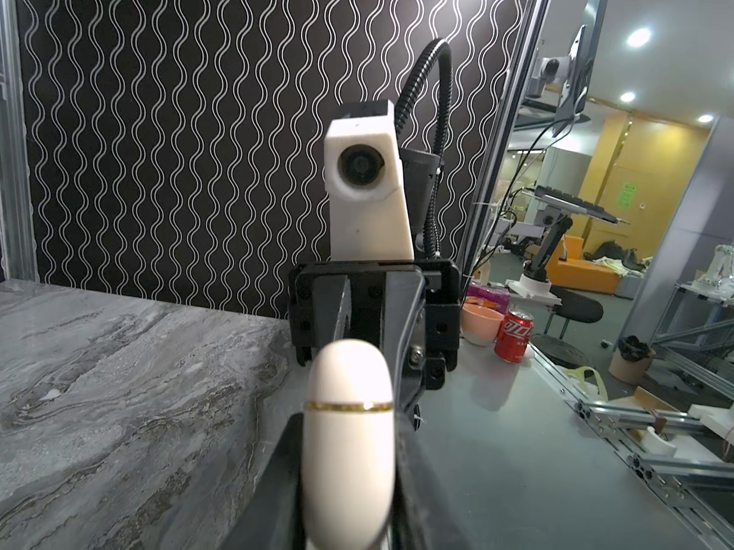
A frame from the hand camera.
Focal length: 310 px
Operator: what is distance of pixel 338,253 to the camera
[cm] A rough figure will do.
Robot: 20cm
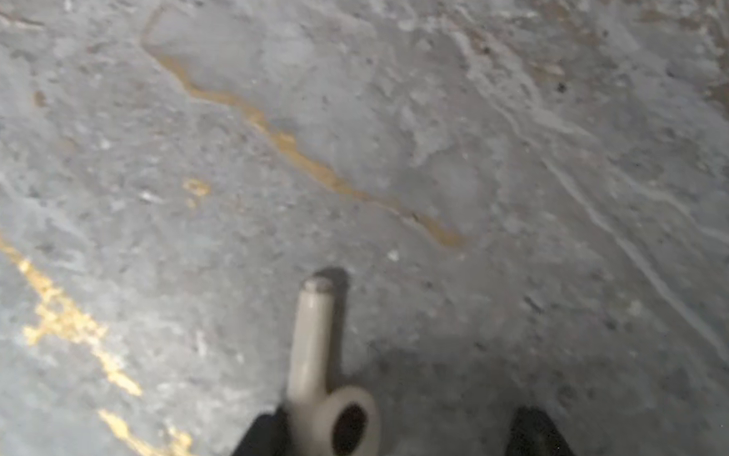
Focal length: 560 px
Operator: what is distance of pixel 43,297 to the camera
[cm] A rough figure will do.
Robot: 11cm
